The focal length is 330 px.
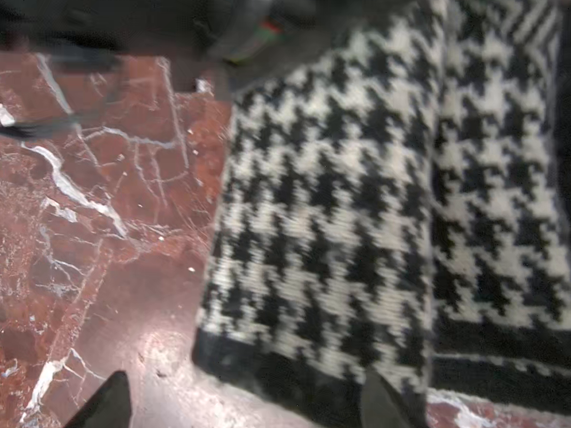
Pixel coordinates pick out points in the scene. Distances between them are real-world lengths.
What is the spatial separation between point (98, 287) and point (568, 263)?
0.27 meters

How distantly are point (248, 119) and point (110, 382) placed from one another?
125 millimetres

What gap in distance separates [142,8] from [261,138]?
0.277ft

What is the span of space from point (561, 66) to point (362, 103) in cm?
11.0

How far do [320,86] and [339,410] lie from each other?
0.12 m

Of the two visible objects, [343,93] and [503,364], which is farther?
[503,364]

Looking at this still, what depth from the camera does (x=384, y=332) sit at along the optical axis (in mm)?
128

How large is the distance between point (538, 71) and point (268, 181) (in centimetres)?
14.2

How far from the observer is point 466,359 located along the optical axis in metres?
0.18

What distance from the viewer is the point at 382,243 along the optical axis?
0.438 ft

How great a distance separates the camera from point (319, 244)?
13.8 cm

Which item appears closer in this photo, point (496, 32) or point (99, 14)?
point (99, 14)

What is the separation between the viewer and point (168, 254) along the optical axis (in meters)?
0.22

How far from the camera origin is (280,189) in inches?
5.89

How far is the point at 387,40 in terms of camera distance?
0.15 meters

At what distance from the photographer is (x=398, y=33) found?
14.8 cm

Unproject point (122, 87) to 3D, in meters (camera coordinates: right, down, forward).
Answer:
(-0.129, -0.093, 0.237)

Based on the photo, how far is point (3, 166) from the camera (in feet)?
0.80

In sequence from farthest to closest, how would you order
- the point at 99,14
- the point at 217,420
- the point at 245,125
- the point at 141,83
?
1. the point at 141,83
2. the point at 217,420
3. the point at 245,125
4. the point at 99,14

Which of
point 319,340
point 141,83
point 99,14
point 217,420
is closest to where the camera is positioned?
point 99,14

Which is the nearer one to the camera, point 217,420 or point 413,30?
point 413,30

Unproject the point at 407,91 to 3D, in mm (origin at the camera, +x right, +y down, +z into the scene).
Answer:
(51, -49, 144)

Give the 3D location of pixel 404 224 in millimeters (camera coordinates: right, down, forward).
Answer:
(46, 3, 135)
